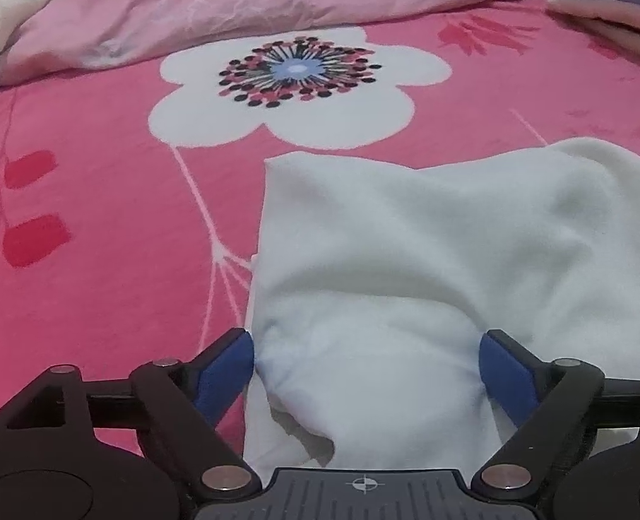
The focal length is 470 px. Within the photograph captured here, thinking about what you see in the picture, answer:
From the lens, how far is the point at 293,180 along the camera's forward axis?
165mm

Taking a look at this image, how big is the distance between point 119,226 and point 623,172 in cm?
24.4

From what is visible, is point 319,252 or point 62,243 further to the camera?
point 62,243

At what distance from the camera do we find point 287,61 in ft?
1.230

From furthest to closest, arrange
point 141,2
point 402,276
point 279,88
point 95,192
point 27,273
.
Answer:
point 141,2 > point 279,88 > point 95,192 > point 27,273 > point 402,276

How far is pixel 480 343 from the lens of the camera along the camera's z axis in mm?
123

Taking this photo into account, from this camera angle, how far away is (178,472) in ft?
0.226

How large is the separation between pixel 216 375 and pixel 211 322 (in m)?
0.083

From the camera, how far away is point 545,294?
13.8cm

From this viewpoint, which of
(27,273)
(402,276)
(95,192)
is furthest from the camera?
(95,192)

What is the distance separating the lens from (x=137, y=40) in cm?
38.9

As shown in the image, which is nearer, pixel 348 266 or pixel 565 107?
pixel 348 266

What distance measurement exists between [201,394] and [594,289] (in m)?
0.121

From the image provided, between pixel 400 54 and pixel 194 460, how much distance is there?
384mm

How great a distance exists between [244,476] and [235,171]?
0.736 ft

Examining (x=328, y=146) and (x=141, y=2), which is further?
(x=141, y=2)

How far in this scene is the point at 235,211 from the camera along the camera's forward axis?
24.6cm

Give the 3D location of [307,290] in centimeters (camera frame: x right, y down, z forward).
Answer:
(-0.4, 0.9, 14.6)

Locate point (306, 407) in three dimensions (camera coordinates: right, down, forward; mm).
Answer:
(-4, 39, 119)

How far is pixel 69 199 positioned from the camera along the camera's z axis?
266mm

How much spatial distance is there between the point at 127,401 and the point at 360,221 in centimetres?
8.7

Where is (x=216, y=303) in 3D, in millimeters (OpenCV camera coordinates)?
(-45, 19, 202)

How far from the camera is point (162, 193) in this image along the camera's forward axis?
0.861 feet
